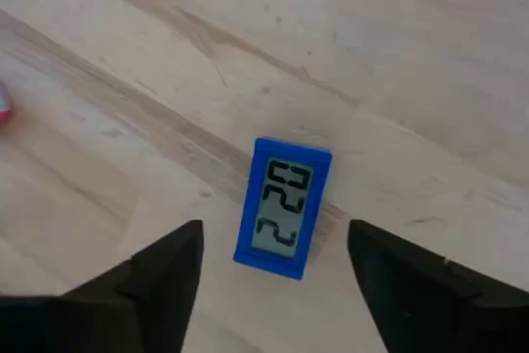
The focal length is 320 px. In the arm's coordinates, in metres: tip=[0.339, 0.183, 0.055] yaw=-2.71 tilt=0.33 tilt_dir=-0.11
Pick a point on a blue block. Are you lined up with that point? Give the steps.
Blue block: at (283, 207)
Where the gripper would land: (292, 204)
Error right in the image ≈ -0.004 m
Error up in the image ≈ -0.001 m
Image right, in the arm's axes = (cos(yaw), sin(yaw)) = (cos(-2.71), sin(-2.71)) = (-0.908, -0.418)
Image up, in the arm's axes = (-sin(yaw), cos(yaw)) = (0.418, -0.908)
Move = error right * image right + error up * image up = -0.004 * (-0.908, -0.418) + (-0.001) * (0.418, -0.908) = (0.003, 0.003) m
New position = tip + move = (0.339, 0.183) + (0.003, 0.003) = (0.342, 0.186) m
Length of the move = sqrt(0.003^2 + 0.003^2) = 0.004 m
Lined up (within 0.02 m)? 0.004 < 0.02, so yes
